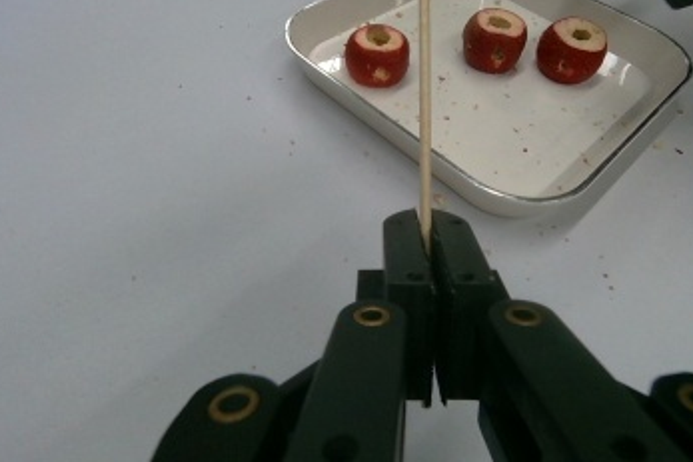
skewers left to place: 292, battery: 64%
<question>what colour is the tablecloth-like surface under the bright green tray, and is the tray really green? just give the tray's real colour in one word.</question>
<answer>white</answer>
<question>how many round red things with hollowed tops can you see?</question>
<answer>there are three of them.</answer>
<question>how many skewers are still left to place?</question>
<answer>there are 292 skewers left to place.</answer>
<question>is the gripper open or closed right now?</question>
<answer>closed, holding a thin stick</answer>
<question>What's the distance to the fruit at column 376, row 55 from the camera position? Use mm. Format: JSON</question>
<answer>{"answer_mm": 184}</answer>
